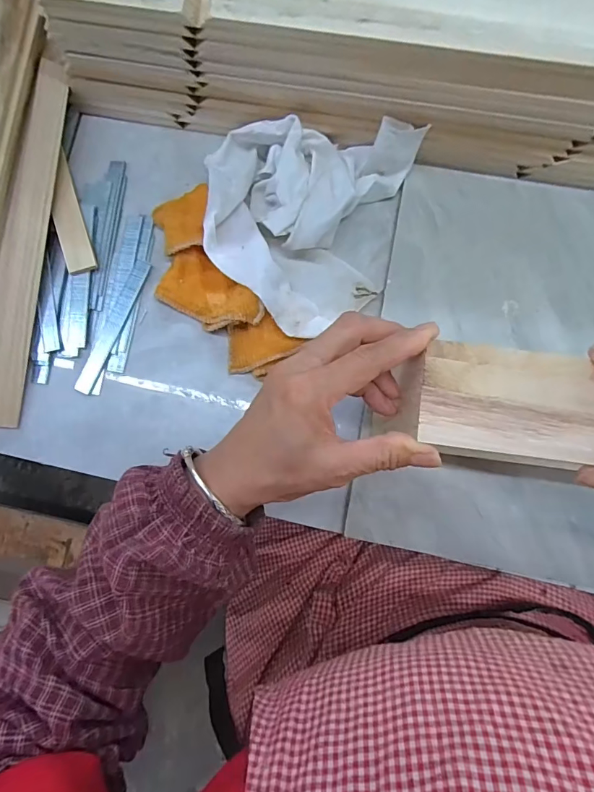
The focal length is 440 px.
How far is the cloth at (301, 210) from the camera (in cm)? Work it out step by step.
Opposite edges: (204, 161), (414, 159)
True size ≈ 15.9 cm
Size in pixels = √((414 - 204)² + (161 - 159)²) = 210 px
Distance = focal length · true size / size in pixels = 440 · 15.9 / 210 = 33.3 cm
